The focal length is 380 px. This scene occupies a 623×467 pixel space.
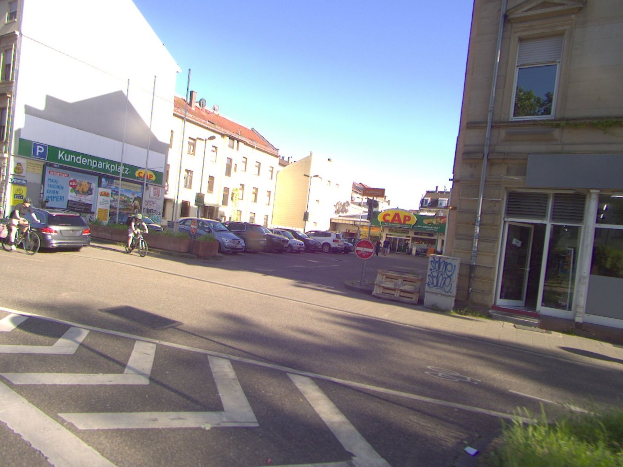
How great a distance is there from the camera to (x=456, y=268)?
1019 cm

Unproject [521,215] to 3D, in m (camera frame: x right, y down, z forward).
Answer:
(5.45, -0.45, 10.14)

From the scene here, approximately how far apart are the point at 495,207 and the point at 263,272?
27.0 feet

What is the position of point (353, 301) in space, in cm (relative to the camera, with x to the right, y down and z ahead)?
(117, 183, 1066)

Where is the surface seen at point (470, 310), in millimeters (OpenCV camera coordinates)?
(4171, 1943, 10149)

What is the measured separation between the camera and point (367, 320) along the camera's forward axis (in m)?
8.56

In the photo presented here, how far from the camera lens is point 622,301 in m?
9.08

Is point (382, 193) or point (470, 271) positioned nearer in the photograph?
point (470, 271)

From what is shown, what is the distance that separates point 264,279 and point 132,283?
446 centimetres

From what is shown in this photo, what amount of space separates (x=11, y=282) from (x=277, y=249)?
1624cm

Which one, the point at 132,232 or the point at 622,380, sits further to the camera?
the point at 132,232

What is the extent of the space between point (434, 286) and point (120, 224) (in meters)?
15.5

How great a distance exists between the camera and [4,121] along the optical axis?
24.2 meters

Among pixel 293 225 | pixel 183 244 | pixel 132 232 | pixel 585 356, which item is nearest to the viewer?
pixel 585 356

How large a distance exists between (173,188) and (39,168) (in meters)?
16.4

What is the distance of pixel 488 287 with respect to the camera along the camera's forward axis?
10.2 metres

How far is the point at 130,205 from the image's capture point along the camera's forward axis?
30532 mm

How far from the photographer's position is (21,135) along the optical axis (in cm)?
2357

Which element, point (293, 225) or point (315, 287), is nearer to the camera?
point (315, 287)

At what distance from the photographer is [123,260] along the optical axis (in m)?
14.0

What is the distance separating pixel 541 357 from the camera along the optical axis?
7.21 m

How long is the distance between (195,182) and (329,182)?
74.4 ft

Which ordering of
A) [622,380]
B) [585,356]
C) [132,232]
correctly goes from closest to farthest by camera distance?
[622,380] < [585,356] < [132,232]
